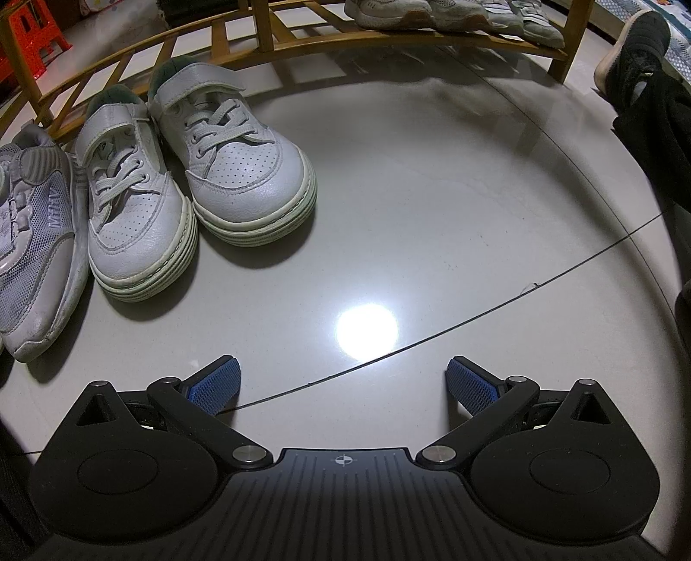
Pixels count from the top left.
How far from the camera would you say the floor at [432, 215] is?
a) 3.0 cm b) 5.7 cm c) 20.8 cm d) 10.9 cm
c)
How far from the camera would you say pixel [213, 537] is?
a) 9.2 cm b) 5.8 cm c) 3.6 cm d) 14.8 cm
c)
How far from the camera would you say pixel [190, 358] is?
a) 9.8 cm b) 16.0 cm
b)
How far from the camera would you say pixel [493, 415] is?
a) 15.0 cm b) 3.6 cm c) 7.3 cm d) 1.7 cm
c)
How far from the camera would you say pixel [386, 27] is?
a) 41.9 cm b) 24.8 cm c) 14.7 cm
b)
How far from the camera would you say pixel [539, 118] is?
a) 28.7 cm b) 15.2 cm
a)
